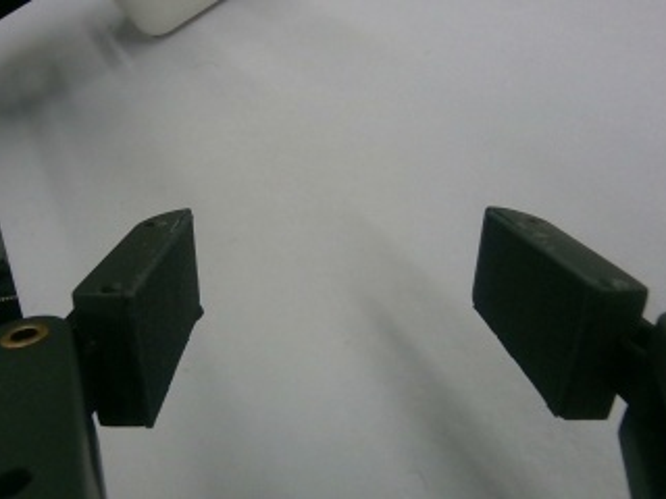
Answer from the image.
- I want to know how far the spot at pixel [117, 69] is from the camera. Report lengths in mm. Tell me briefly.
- Close to 326 mm.
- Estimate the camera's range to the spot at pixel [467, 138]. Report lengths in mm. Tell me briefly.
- Estimated at 206 mm.
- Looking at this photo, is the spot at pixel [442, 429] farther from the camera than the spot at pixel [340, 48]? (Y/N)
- N
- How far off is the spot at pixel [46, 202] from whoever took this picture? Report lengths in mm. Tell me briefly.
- Roughly 260 mm from the viewpoint.
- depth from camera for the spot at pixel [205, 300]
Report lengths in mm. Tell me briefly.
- Maybe 192 mm.
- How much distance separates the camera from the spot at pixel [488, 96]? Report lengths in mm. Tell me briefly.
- 217 mm or so.
